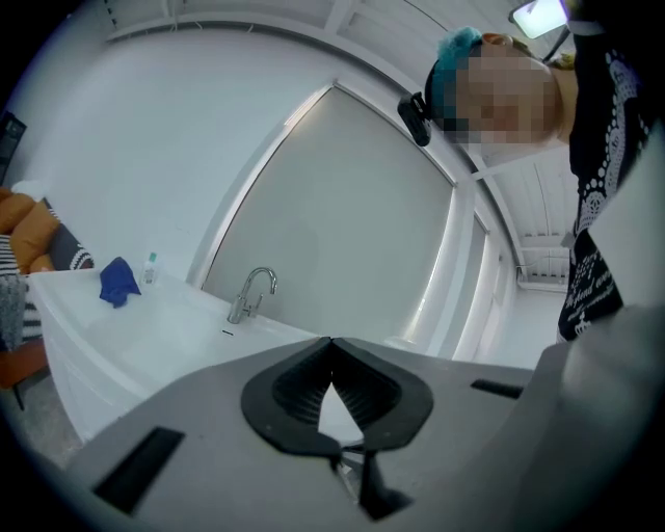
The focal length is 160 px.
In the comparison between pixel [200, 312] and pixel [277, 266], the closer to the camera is pixel [200, 312].
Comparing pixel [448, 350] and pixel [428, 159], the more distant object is pixel [448, 350].
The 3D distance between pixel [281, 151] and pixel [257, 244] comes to 23.1 inches.
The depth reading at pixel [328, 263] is 36.4 inches.
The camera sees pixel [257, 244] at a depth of 30.7 inches.
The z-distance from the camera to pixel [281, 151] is 31.7 inches.
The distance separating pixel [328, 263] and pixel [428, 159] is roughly 60.3 inches.
